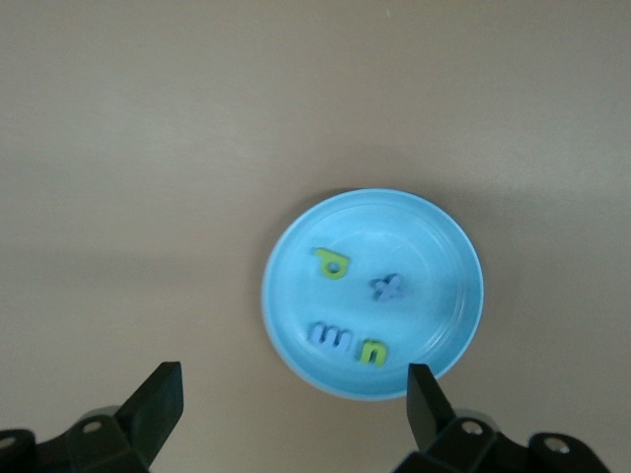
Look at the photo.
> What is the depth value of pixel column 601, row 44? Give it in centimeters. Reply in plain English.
Looks like 33.3cm.
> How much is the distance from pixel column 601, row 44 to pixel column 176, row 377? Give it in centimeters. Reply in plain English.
42.1cm
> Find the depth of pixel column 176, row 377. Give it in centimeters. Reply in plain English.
It's about 14.7cm away.
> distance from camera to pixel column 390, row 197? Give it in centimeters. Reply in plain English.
Close to 33.6cm.
